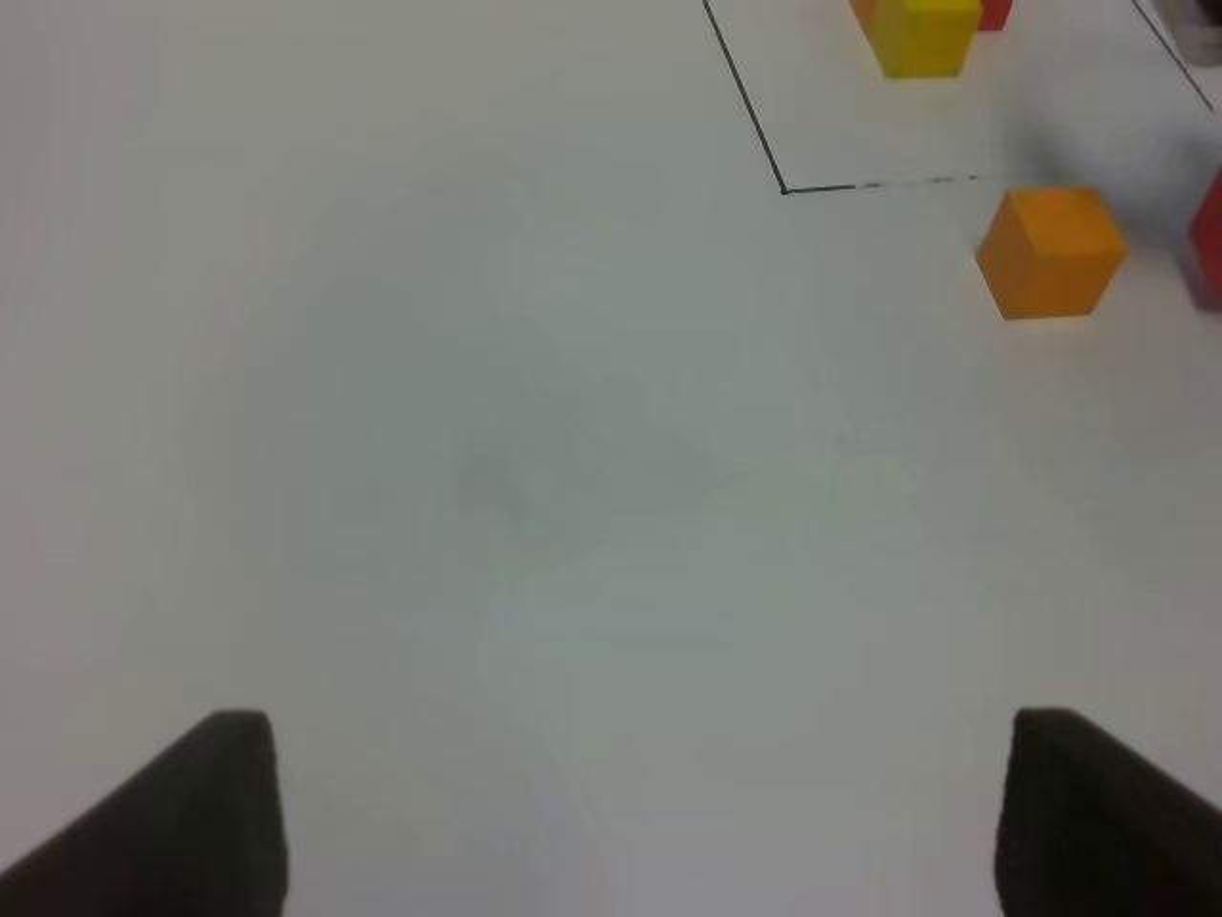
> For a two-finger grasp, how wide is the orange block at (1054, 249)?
roughly 6.0 cm
